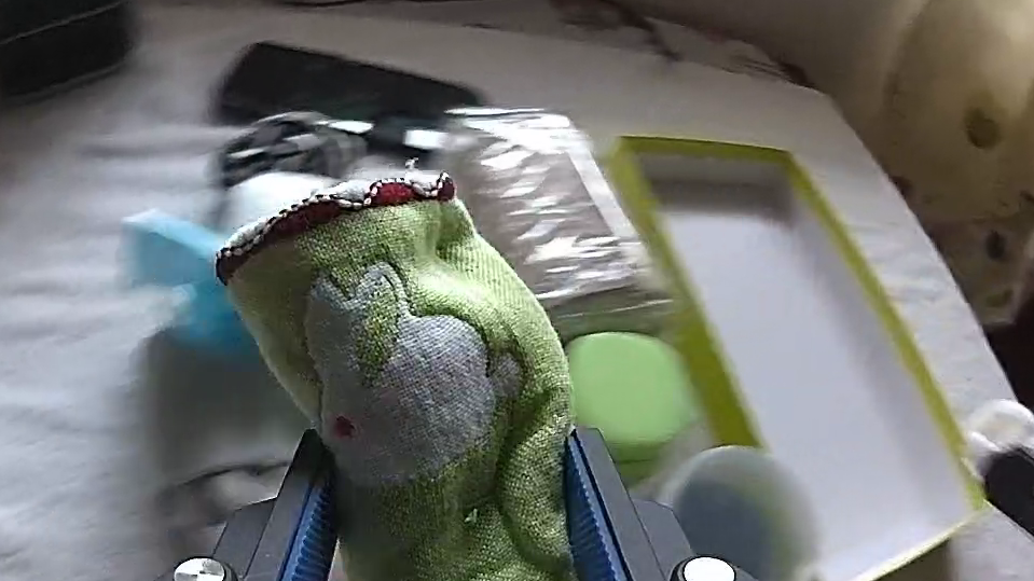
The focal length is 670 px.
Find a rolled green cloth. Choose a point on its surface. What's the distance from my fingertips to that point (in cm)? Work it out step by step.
Where the fingertips would meet: at (444, 449), depth ≈ 13.1 cm
Rolled green cloth: at (439, 440), depth ≈ 10.3 cm
Ahead = object depth − fingertip depth = 10.3 − 13.1 = -2.8 cm
Right of the fingertips ≈ -0.1 cm
Down from the fingertips ≈ -0.9 cm
Distance = √(ahead² + right² + down²) = √((-2.8)² + (-0.1)² + (-0.9)²) = 2.9 cm
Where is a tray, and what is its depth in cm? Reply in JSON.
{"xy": [870, 287], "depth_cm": 35.2}
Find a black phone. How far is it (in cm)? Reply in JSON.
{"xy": [331, 87], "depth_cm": 39.6}
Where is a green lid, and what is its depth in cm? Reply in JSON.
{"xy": [628, 391], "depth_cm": 23.6}
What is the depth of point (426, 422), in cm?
10.3
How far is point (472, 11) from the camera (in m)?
0.519
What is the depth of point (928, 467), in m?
0.297
